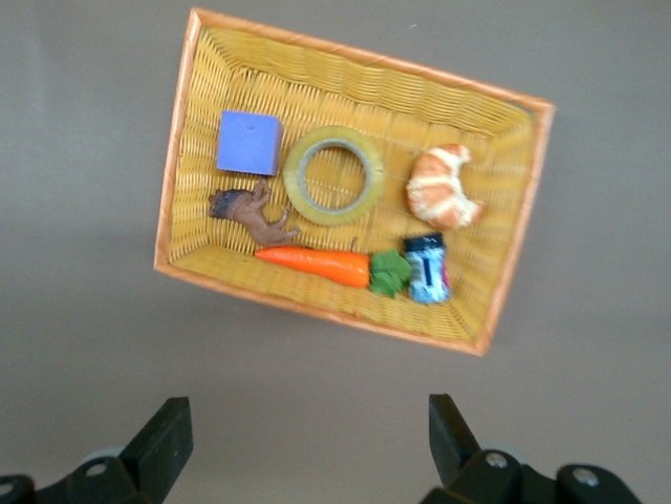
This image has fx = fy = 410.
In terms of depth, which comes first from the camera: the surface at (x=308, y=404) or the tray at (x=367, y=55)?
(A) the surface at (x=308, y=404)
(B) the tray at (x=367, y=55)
B
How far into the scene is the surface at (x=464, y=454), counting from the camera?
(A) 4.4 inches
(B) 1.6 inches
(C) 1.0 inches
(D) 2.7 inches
A
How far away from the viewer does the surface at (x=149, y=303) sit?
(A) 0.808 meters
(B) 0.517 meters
B
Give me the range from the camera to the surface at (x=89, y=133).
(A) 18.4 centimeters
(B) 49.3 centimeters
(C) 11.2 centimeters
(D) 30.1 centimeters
B
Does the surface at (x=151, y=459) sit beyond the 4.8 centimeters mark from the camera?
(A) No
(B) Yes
B
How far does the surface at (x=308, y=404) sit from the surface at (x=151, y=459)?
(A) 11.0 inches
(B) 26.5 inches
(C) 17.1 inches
C
